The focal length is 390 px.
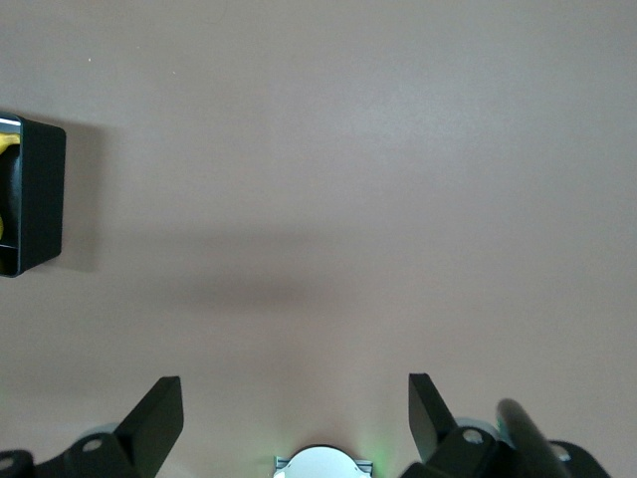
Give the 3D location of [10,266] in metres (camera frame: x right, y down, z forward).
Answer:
(-0.499, 0.041, 0.612)

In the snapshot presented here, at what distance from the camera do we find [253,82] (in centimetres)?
60.5

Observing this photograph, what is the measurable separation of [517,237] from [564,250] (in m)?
0.082

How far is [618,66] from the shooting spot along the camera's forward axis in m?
0.574

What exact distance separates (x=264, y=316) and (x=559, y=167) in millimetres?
545

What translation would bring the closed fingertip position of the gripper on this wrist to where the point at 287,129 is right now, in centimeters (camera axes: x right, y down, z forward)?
(-4.3, -23.7, 45.3)

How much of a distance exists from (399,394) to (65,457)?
0.669m

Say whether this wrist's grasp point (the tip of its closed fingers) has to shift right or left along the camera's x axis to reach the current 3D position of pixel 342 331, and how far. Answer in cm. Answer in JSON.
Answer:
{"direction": "right", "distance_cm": 4.9}

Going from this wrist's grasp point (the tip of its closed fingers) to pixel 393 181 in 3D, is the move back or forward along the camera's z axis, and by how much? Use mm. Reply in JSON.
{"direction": "forward", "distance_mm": 460}

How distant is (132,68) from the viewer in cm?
61.0

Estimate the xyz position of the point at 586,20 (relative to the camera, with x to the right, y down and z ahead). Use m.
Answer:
(0.393, -0.325, 0.565)

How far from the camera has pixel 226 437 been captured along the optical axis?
73.1 centimetres

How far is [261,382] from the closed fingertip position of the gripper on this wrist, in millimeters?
586

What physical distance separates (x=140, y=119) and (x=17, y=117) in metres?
0.161

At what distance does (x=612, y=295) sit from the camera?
0.640m

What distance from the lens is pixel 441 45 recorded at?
1.906ft

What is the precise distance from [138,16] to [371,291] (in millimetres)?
576

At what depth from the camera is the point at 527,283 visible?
25.35 inches

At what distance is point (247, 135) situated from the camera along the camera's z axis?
2.039ft

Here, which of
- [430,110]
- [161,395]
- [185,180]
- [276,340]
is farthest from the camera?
[276,340]

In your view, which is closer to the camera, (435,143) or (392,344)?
(435,143)

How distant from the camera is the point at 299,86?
603 millimetres

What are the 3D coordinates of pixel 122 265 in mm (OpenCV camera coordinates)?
(-349, 44, 675)

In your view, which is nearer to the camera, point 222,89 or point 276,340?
point 222,89

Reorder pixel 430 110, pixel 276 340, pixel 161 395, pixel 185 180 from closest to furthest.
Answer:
pixel 161 395, pixel 430 110, pixel 185 180, pixel 276 340

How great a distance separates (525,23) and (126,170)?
667 millimetres

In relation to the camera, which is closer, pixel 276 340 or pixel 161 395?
pixel 161 395
